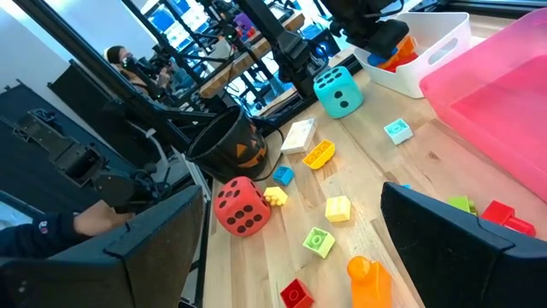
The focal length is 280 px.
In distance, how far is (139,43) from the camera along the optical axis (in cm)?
366.3

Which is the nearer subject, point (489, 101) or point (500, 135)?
point (500, 135)

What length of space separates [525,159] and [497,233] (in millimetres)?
284

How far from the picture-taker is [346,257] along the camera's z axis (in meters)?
0.378

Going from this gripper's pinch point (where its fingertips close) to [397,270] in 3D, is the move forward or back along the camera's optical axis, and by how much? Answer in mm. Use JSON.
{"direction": "forward", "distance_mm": 218}

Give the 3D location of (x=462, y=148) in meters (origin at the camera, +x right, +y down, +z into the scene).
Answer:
(0.265, -0.005, 0.384)

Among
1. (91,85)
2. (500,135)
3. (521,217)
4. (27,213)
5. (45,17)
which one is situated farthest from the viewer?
(91,85)

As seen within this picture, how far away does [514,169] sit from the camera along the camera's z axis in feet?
1.009

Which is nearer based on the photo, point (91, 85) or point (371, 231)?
point (371, 231)

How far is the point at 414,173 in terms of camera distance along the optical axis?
40.3cm

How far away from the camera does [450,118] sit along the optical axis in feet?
1.291

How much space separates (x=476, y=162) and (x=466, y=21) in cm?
24.3

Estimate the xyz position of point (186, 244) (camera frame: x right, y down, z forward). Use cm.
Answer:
(-2.8, 3.0, 9.0)

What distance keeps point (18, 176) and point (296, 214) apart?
296.8 cm

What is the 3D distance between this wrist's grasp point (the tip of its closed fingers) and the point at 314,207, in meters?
0.382

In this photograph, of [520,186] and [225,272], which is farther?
[225,272]

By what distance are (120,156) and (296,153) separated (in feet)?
12.038

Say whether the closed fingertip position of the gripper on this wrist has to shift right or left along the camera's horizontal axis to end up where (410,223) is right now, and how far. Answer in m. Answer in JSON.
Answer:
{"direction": "right", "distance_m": 0.033}

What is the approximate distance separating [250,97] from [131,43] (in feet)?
5.919

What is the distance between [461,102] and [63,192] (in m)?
3.254

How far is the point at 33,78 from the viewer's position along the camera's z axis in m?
3.406

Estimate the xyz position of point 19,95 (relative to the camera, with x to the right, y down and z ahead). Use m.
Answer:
(-2.609, -0.583, 2.839)

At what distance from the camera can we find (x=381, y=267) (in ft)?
1.035

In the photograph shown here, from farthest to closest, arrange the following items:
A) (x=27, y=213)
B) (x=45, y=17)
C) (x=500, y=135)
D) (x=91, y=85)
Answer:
1. (x=91, y=85)
2. (x=27, y=213)
3. (x=45, y=17)
4. (x=500, y=135)

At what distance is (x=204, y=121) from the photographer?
73.3 cm

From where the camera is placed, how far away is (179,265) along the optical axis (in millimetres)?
85

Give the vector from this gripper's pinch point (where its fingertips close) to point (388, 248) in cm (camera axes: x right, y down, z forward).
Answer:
(13.7, 10.4, 24.3)
